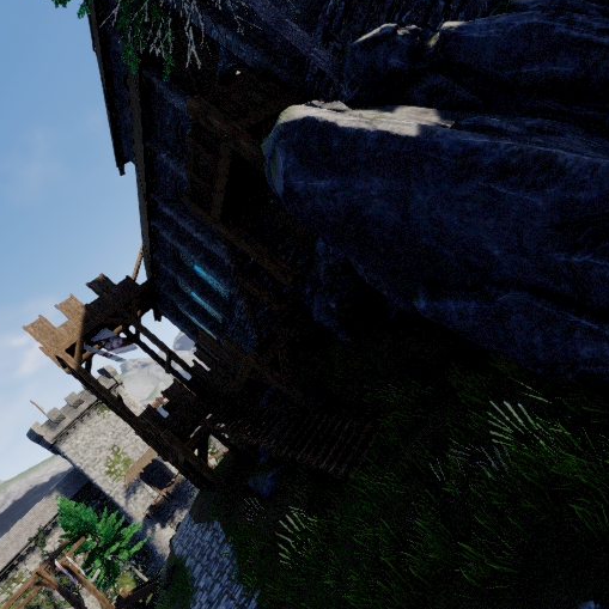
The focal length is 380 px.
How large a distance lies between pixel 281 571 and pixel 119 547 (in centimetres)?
2917

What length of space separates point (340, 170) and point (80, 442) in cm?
5550

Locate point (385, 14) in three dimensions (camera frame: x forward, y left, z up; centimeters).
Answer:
(754, -164, 587)

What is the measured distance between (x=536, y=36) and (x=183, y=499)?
183ft

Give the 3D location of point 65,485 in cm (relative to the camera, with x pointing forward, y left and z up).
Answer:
(4829, 2960, -2222)

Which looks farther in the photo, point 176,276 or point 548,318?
point 176,276

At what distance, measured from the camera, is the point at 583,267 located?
415 centimetres

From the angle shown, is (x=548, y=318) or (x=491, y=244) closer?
(x=491, y=244)

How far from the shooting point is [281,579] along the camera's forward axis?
9.94m

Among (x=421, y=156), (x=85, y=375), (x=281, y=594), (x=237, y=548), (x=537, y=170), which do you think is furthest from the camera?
(x=85, y=375)

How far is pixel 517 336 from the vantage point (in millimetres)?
5470

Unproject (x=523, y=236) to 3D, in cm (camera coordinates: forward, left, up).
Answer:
(423, -244, 77)

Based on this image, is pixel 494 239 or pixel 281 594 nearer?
pixel 494 239

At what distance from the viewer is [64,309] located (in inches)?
876

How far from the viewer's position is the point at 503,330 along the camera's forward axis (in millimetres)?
5570

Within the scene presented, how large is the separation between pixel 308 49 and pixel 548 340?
19.7 feet

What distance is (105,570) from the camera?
3021 centimetres

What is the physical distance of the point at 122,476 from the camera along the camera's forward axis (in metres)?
48.3

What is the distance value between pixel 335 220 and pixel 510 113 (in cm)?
273

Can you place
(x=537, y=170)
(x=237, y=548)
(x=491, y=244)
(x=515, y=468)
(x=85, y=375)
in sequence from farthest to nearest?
(x=85, y=375) → (x=237, y=548) → (x=515, y=468) → (x=491, y=244) → (x=537, y=170)

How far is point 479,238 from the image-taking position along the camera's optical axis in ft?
14.9

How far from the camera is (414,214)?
188 inches

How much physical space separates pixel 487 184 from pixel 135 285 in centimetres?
2372
